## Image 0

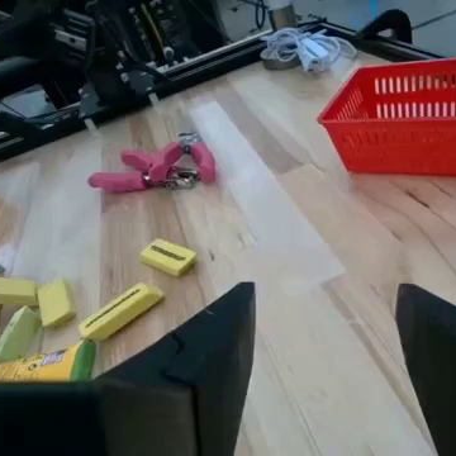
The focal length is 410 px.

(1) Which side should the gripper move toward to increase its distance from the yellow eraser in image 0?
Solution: right
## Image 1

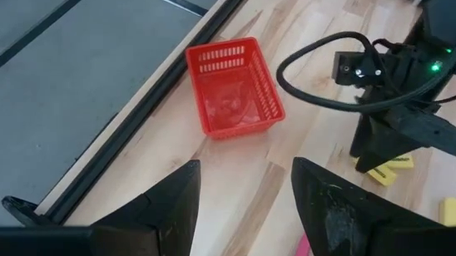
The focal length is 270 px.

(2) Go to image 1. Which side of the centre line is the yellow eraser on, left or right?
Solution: right
